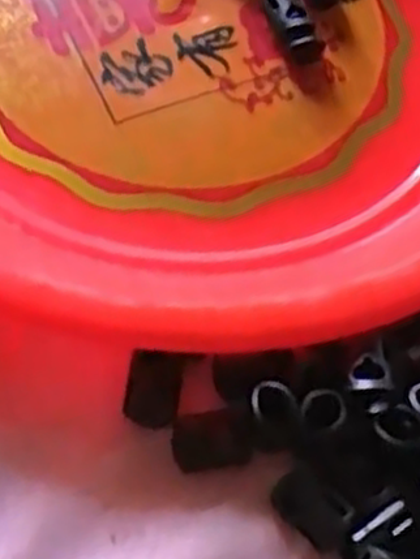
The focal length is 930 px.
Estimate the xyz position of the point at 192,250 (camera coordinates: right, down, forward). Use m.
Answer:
(-0.005, -0.009, 0.271)

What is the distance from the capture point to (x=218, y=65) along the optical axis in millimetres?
301

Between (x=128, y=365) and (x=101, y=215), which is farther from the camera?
(x=101, y=215)

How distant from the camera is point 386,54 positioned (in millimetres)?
314

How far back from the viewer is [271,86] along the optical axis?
0.987ft

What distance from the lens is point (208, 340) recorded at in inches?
9.19

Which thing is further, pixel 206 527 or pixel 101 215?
pixel 101 215

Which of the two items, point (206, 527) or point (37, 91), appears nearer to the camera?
point (206, 527)

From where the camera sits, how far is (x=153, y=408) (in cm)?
24.7

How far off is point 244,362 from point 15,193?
84 millimetres

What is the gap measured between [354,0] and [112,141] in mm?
104

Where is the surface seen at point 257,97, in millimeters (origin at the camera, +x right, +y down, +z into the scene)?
(16, -60, 299)

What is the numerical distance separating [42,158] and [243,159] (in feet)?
0.203

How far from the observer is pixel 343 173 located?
28.9 centimetres

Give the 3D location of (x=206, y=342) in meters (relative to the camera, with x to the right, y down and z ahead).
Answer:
(-0.001, 0.015, 0.233)

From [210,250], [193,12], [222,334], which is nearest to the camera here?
[222,334]

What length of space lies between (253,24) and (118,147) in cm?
6.7

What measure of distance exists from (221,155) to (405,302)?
7.9 centimetres

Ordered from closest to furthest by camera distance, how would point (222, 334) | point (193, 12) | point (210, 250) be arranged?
point (222, 334)
point (210, 250)
point (193, 12)

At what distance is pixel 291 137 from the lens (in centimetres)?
29.3

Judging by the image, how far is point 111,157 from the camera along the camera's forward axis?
0.286 metres

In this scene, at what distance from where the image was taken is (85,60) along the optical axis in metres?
0.301

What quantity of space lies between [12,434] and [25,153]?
0.088 metres
